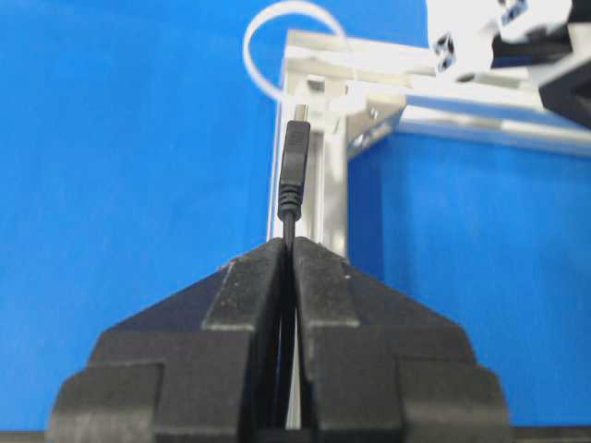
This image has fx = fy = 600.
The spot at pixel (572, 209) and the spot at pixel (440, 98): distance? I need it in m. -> ~0.087 m.
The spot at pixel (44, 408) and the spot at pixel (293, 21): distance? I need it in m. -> ~0.235 m.
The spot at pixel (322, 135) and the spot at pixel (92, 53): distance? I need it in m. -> ~0.130 m.
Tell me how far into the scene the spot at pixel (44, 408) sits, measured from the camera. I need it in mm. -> ~213 mm.
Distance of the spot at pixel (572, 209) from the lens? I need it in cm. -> ~29.4 cm.
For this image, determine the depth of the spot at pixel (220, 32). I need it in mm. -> ~323 mm.
